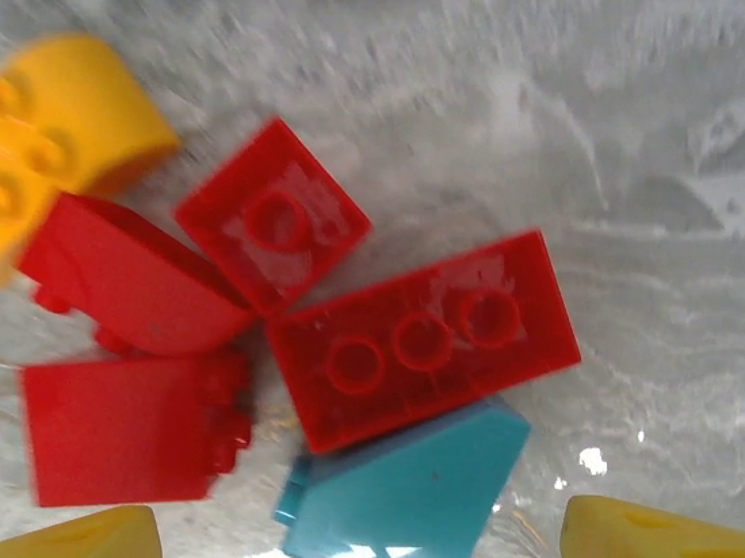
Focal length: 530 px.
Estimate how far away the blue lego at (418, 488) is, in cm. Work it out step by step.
True size ≈ 3.4 cm
Edges: (343, 452), (487, 521)
Apparent size = √((487 - 343)² + (521 - 452)²) = 160 px
Depth = focal length × true size / apparent size = 530 × 3.4 / 160 = 11.3 cm
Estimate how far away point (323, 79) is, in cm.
13.4
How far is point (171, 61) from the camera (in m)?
0.134
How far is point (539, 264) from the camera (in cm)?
11.3
